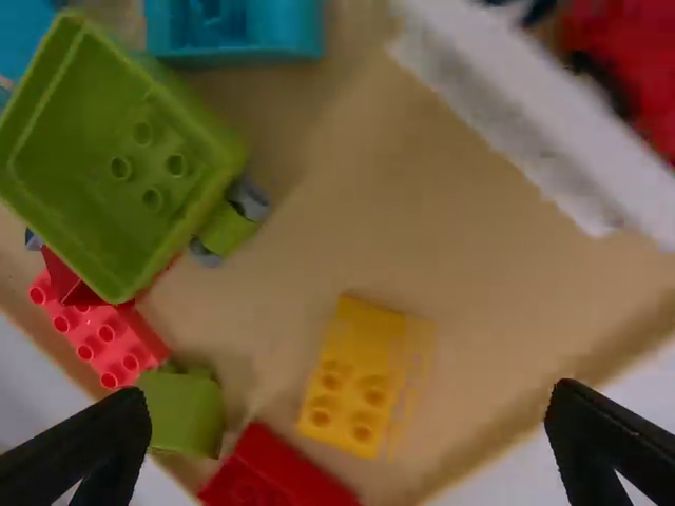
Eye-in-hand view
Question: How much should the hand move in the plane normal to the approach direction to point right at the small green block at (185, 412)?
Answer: left: 69 mm and down: 63 mm

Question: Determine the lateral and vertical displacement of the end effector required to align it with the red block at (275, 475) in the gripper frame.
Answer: left: 31 mm and down: 88 mm

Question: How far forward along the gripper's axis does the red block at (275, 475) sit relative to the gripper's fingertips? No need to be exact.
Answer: 45 mm

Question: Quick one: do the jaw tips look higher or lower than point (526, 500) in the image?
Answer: higher

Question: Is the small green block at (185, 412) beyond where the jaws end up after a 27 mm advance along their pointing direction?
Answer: yes

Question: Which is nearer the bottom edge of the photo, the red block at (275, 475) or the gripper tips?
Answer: the red block at (275, 475)

